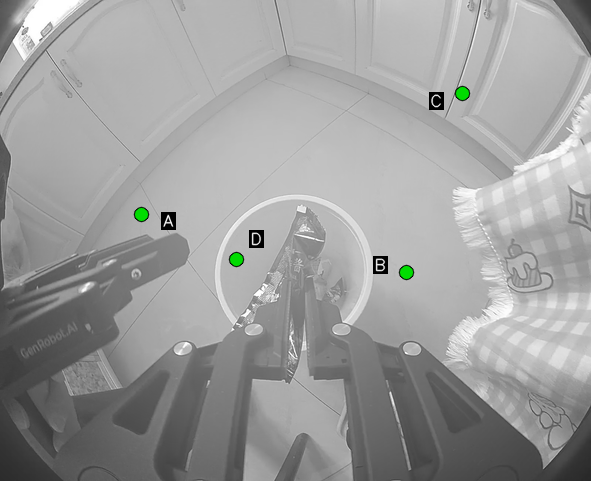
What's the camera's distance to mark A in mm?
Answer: 751
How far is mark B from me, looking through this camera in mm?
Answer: 554
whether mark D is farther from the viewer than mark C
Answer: no
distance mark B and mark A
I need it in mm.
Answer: 944
